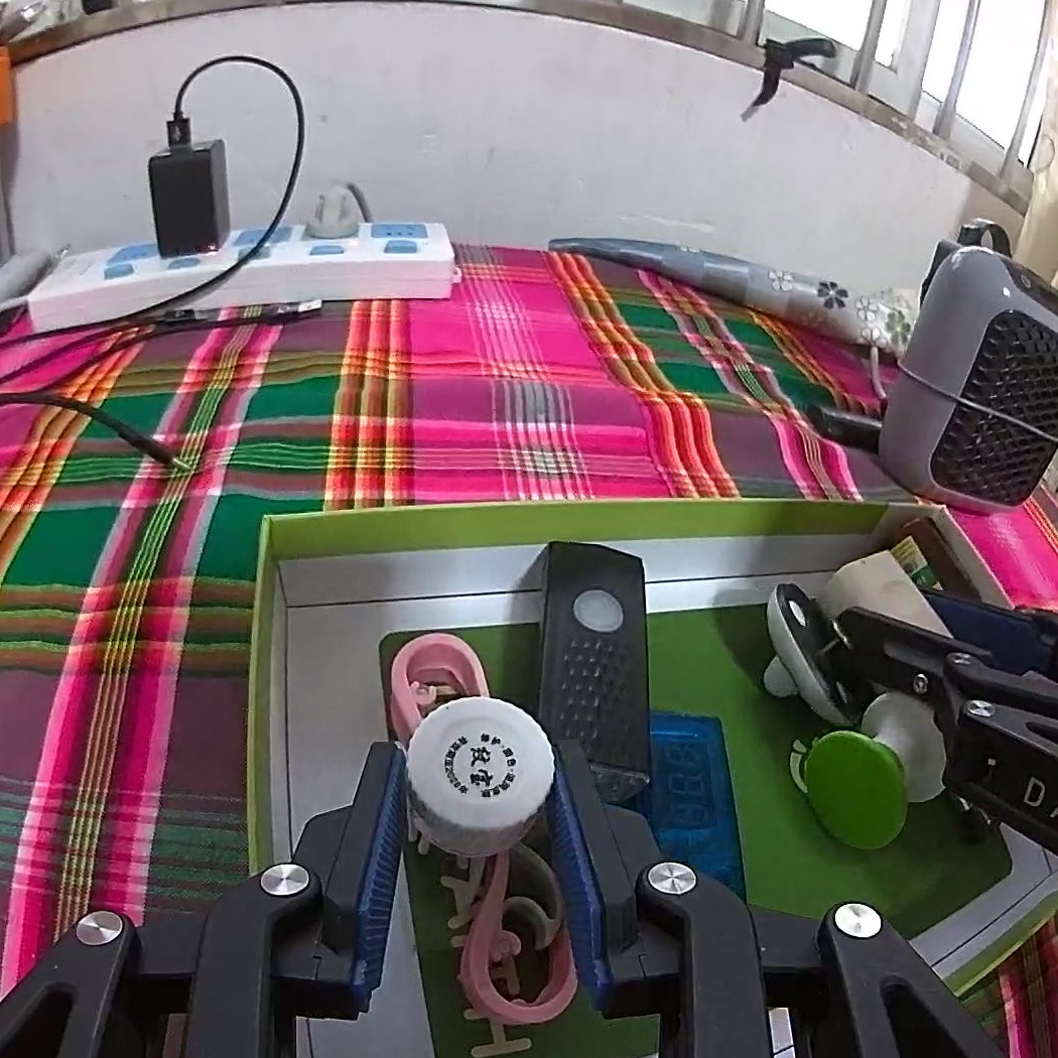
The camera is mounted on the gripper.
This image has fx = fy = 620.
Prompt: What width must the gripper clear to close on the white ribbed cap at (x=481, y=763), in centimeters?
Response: Around 2.6 centimeters

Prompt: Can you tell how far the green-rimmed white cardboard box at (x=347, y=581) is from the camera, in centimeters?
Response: Around 16.4 centimeters

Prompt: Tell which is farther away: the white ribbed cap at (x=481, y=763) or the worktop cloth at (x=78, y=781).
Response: The worktop cloth

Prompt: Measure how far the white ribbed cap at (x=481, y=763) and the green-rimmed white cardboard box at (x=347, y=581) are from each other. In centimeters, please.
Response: Around 7.3 centimeters

